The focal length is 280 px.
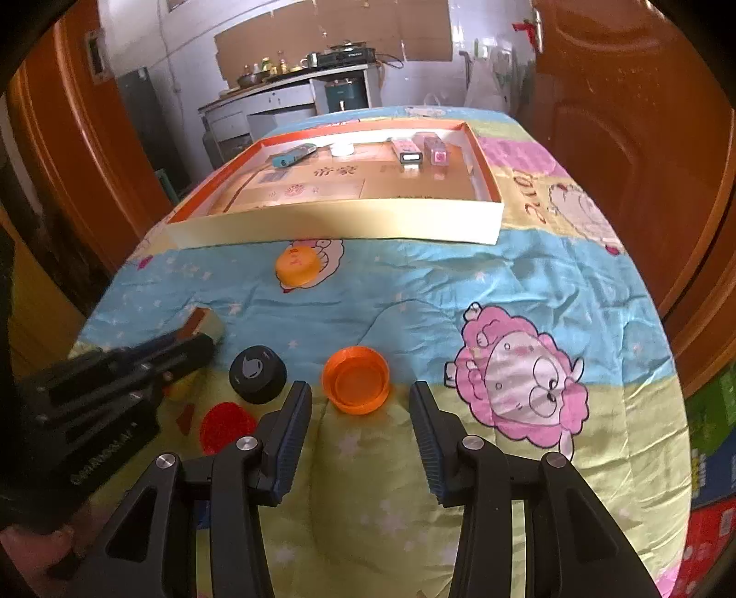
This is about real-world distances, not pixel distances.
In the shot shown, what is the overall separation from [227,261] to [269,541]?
20.5 cm

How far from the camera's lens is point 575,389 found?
0.111m

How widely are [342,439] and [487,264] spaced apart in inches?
5.33

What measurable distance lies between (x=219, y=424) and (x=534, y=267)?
207 millimetres

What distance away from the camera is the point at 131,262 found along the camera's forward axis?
0.257 metres

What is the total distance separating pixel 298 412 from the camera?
98 mm

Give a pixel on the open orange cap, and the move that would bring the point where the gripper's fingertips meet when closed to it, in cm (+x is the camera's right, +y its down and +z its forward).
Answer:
(355,378), offset (-0.4, -0.7, 0.0)

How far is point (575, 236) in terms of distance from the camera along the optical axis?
0.179m

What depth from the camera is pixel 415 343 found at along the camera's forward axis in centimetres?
14.3

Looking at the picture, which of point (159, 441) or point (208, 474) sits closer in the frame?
point (208, 474)

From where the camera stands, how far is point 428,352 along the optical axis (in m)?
0.138

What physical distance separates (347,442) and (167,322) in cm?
17.0

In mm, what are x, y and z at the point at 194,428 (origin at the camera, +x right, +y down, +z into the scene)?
(-94, 63, 130)

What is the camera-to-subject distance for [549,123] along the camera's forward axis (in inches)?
24.09

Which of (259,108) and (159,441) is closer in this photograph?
(159,441)

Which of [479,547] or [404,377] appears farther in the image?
[404,377]

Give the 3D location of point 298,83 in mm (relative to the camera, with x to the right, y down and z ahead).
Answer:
(-377, -1355, 1223)

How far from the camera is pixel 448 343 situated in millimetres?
140
